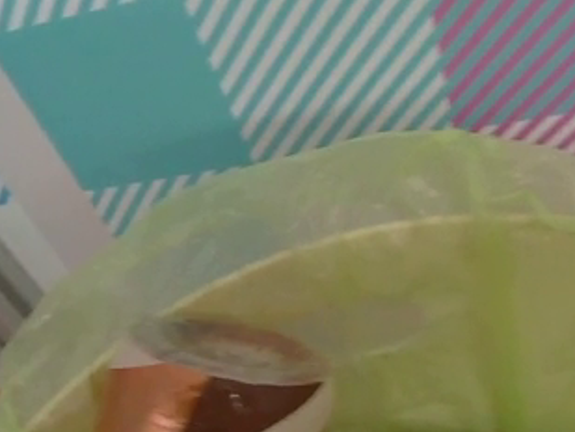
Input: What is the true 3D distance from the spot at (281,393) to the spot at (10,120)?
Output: 0.211 m
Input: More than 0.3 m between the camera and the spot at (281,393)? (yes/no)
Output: no
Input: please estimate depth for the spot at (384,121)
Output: 0.303 m
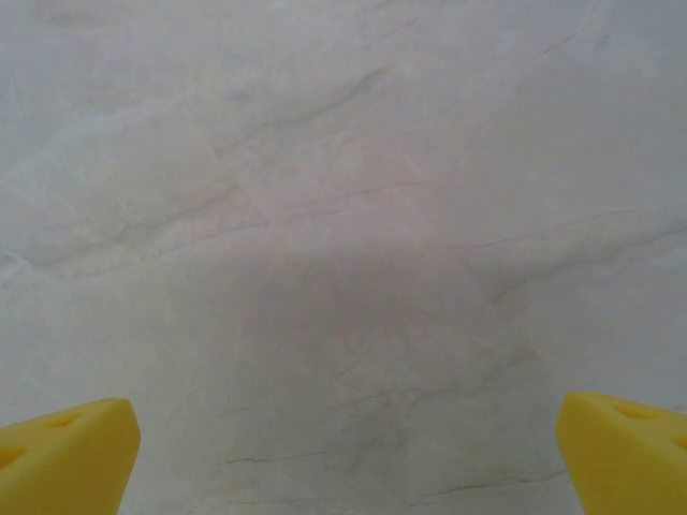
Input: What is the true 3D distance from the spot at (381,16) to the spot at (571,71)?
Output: 0.102 m
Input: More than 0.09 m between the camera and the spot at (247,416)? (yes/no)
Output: yes
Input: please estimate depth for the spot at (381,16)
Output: 0.228 m
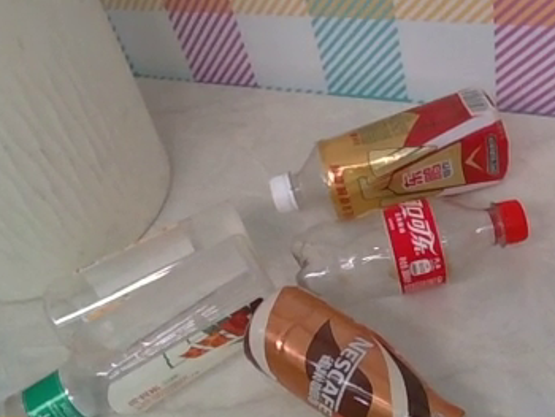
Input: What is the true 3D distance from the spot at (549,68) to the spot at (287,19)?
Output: 0.249 m
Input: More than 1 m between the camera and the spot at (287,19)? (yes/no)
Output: no
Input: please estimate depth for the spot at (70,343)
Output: 0.431 m
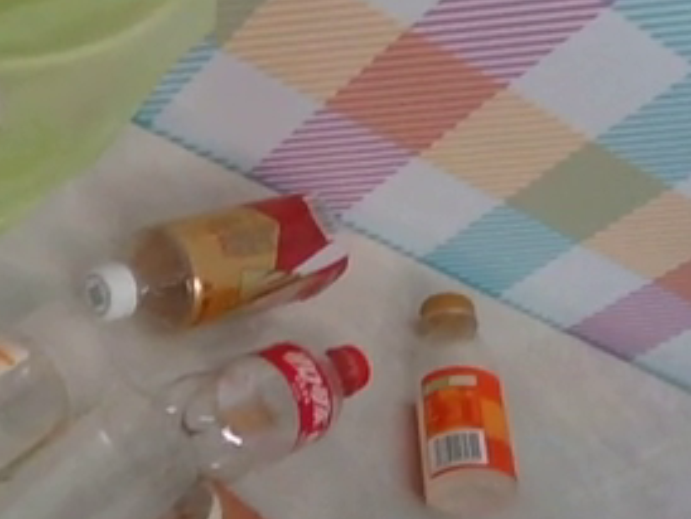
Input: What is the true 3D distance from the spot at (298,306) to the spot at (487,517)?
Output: 0.193 m
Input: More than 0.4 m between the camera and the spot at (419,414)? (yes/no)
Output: yes
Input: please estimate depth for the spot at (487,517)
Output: 0.721 m
